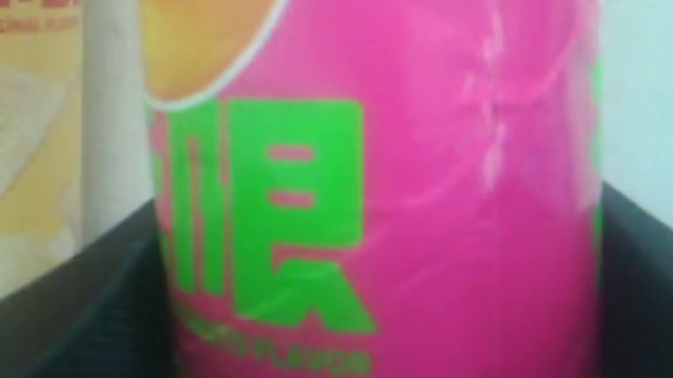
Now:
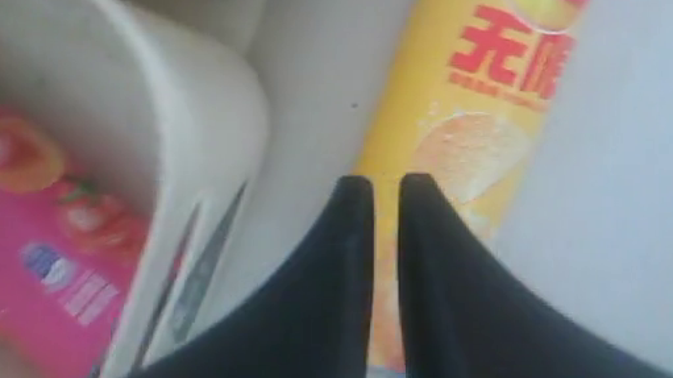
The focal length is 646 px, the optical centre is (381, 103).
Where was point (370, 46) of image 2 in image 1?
out of view
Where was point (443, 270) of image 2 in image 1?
on the gripper
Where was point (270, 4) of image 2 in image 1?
out of view
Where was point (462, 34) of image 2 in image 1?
out of view
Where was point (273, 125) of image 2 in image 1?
out of view
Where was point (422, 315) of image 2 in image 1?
on the gripper
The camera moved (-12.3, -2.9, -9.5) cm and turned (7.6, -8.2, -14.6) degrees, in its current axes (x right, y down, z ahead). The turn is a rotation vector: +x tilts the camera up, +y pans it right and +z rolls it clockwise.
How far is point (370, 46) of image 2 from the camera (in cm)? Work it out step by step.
Same point in image 1: out of view, so can't triangulate
Estimated depth ~ 32.0 cm
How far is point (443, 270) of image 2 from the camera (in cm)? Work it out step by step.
Same point in image 1: it moves with the camera, so can't triangulate
Estimated depth ~ 8.9 cm
